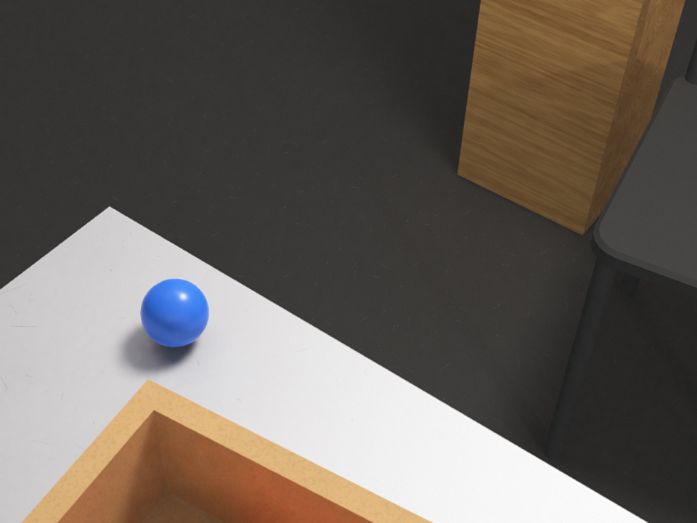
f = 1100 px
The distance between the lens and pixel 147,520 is 57 centimetres.
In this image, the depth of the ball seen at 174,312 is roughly 62 centimetres.
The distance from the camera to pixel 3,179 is 209 centimetres.
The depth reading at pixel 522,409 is 175 centimetres.
